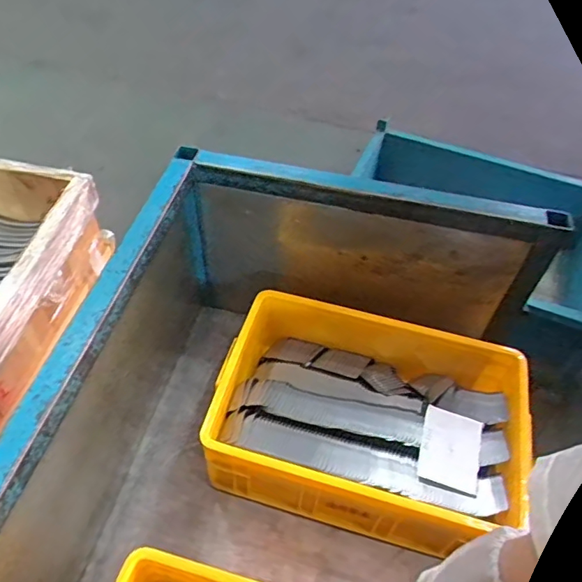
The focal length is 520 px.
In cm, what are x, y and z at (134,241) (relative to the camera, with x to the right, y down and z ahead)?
(-23.3, -7.4, 77.1)

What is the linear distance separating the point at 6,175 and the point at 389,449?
1.446m

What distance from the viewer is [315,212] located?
0.908m

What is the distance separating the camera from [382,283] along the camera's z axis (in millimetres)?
1027

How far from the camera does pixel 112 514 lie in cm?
90.7

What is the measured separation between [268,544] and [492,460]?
40.0cm

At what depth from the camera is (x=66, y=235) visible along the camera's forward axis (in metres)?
1.523

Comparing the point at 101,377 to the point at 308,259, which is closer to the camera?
the point at 101,377

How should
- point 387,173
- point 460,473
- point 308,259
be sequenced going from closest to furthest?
point 460,473 → point 308,259 → point 387,173

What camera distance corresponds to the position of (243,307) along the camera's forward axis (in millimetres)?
1214

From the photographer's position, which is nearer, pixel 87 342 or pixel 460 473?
pixel 87 342

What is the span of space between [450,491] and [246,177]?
1.993ft

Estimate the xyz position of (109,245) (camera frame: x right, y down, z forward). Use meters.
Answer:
(-0.628, -0.158, 1.800)

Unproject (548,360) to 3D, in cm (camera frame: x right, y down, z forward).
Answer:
(90.0, 24.3, 181.7)

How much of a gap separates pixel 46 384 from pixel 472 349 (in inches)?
27.85

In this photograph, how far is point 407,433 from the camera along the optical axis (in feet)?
2.855

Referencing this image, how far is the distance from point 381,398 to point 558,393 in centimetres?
122.6

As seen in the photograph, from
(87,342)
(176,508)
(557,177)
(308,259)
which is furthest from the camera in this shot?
(557,177)

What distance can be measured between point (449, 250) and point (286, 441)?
0.433 m

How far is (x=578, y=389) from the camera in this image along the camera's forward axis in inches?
73.50

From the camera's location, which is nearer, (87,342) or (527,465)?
(87,342)

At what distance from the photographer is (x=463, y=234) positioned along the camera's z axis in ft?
2.866

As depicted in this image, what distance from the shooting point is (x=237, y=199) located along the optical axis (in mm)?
938
